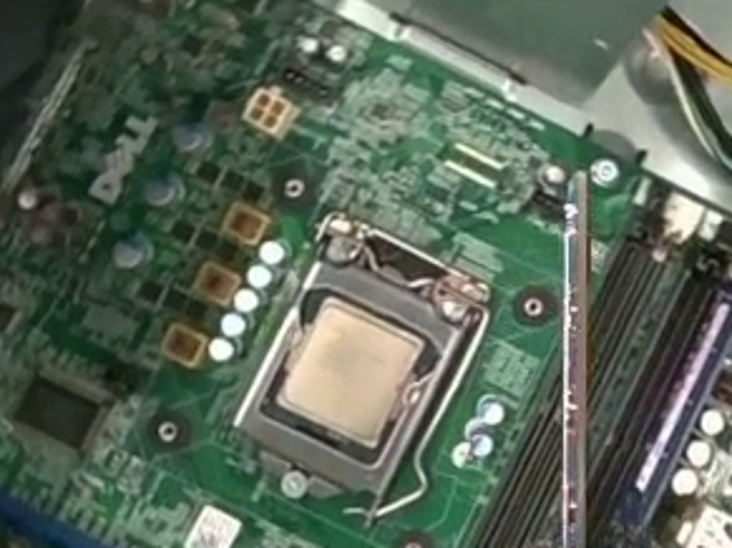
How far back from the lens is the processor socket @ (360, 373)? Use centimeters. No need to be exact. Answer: I'd say 28 cm.
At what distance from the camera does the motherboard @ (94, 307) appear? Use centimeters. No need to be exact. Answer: About 29 cm from the camera.
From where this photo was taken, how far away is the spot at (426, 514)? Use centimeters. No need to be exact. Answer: It's 28 cm away.
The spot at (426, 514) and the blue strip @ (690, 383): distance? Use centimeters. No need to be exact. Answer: 8 cm
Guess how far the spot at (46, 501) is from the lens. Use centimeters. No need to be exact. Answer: 29 cm or so.
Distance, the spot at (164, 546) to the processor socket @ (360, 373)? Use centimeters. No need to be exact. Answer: Roughly 7 cm.
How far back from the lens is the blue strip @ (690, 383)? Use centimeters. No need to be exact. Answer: Depth: 26 cm.
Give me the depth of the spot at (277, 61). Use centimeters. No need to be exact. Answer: Roughly 29 cm.
